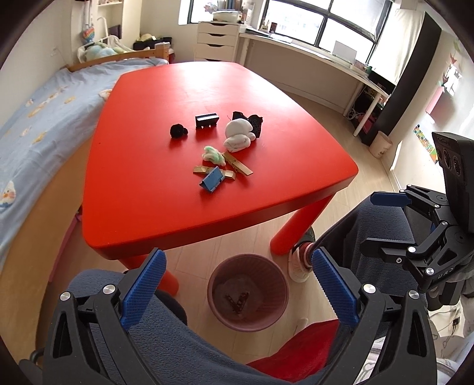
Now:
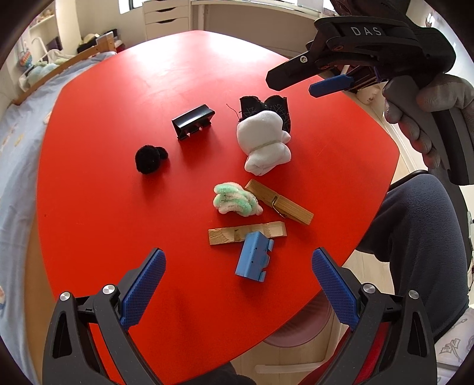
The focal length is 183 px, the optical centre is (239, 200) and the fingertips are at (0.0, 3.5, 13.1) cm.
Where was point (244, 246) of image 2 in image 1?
[208, 173]
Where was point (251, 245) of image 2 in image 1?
[211, 171]
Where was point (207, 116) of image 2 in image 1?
[214, 119]
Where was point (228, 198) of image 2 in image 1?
[208, 152]
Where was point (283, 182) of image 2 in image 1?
[243, 156]
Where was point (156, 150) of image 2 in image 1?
[182, 128]
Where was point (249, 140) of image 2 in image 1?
[229, 131]
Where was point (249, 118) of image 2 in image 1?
[232, 120]
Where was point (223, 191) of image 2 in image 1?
[207, 148]
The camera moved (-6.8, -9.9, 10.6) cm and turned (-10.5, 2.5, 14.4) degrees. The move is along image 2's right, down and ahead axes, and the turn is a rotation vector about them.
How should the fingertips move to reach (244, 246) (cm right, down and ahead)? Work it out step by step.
Same point in image 1: (208, 173)
Lens distortion: small
Without the rotation = (208, 173) rotated by (10.5, -2.5, -14.4) degrees = (188, 148)
Shift in y = 148 - 246 = -98 px
Pixels from centre = 148 - 200 = -52 px
Depth = (focal length * move down - pixels from centre * move ahead) / shift = (183 * (-9.9) - (-52) * 10.6) / (-98) = (-1811.7 - (-551.2)) / (-98) = -1260.5 / (-98) = 12.9 cm
Right of the camera = (x - centre x) * depth / focal length = (244 - 239) * 12.9 / 183 = 0.4 cm
Down from the camera = (y - centre y) * depth / focal length = (246 - 200) * 12.9 / 183 = 3.2 cm
From the fingertips = (right, down, depth) - fingertips = (0.4, 3.2, 12.9) - (0.0, 3.5, 13.1) = (0.4, -0.3, -0.2) cm
Is that point where the fingertips would close? yes
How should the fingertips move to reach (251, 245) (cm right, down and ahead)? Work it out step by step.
Same point in image 1: (211, 171)
Lens distortion: small
Without the rotation = (211, 171) rotated by (10.5, -2.5, -14.4) degrees = (190, 145)
Shift in y = 145 - 245 = -100 px
Pixels from centre = 145 - 200 = -55 px
Depth = (focal length * move down - pixels from centre * move ahead) / shift = (183 * (-9.9) - (-55) * 10.6) / (-100) = (-1811.7 - (-583)) / (-100) = -1228.7 / (-100) = 12.3 cm
Right of the camera = (x - centre x) * depth / focal length = (251 - 239) * 12.3 / 183 = 0.8 cm
Down from the camera = (y - centre y) * depth / focal length = (245 - 200) * 12.3 / 183 = 3.0 cm
From the fingertips = (right, down, depth) - fingertips = (0.8, 3.0, 12.3) - (0.0, 3.5, 13.1) = (0.8, -0.5, -0.8) cm
Is that point where the fingertips would close? yes
